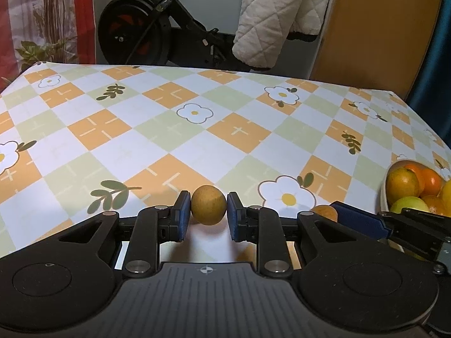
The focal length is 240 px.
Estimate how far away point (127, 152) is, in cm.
21.8
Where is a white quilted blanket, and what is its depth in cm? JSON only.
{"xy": [282, 1], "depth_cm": 60.4}
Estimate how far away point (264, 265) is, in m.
0.062
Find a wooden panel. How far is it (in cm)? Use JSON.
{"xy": [380, 7], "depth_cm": 41.0}
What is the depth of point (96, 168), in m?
0.197
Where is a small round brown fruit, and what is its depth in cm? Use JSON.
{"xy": [208, 204], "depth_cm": 14.2}
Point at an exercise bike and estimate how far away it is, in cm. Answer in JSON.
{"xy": [150, 26], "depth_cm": 97.8}
